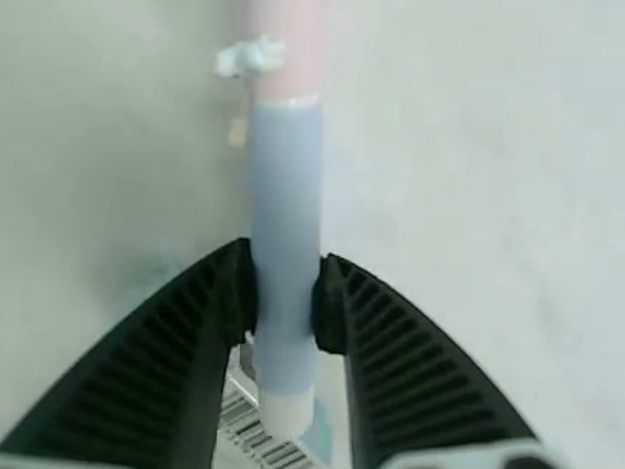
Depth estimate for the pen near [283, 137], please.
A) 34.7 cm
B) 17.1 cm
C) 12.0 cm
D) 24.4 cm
C
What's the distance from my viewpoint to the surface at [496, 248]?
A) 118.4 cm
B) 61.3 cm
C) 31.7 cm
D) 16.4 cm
D
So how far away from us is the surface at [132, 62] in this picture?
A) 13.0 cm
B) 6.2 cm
A
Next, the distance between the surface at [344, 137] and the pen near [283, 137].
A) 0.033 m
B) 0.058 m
A
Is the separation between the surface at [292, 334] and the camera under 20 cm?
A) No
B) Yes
B
